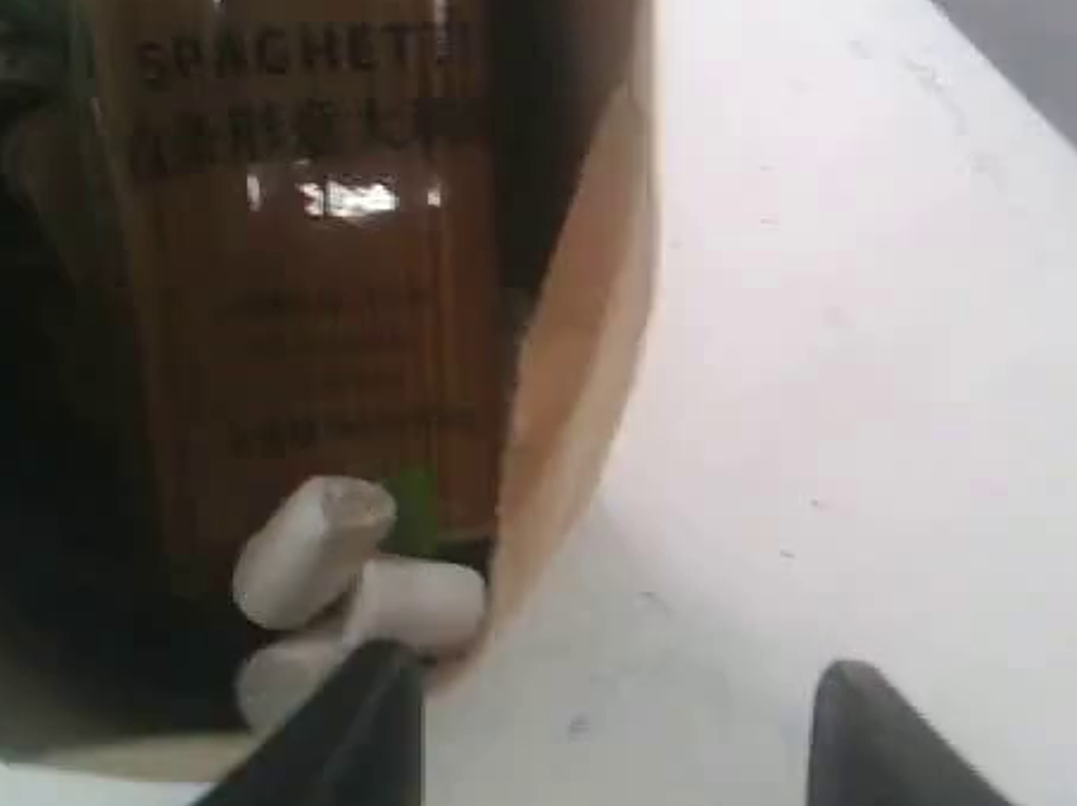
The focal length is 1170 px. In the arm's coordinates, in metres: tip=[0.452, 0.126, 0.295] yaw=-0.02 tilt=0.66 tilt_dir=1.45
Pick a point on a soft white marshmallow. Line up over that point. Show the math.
Soft white marshmallow: pixel (303, 562)
Where the gripper would land: (535, 770)
Gap right in the picture ≈ -0.056 m
Gap up in the picture ≈ 0.040 m
Picture right, in the arm's axes = (cos(yaw), sin(yaw)) = (cos(-0.02), sin(-0.02)) = (1.000, -0.020)
Picture up, in the arm's axes = (-sin(yaw), cos(yaw)) = (0.020, 1.000)
Move = gap right × picture right + gap up × picture up = -0.056 × (1.000, -0.020) + 0.040 × (0.020, 1.000) = (-0.055, 0.041) m
New position = tip + move = (0.452, 0.126) + (-0.055, 0.041) = (0.397, 0.167) m
Distance to move = √((-0.055)² + 0.041²) = 0.069 m
Already lined up (within 0.02 m)? 0.069 ≥ 0.02, so no
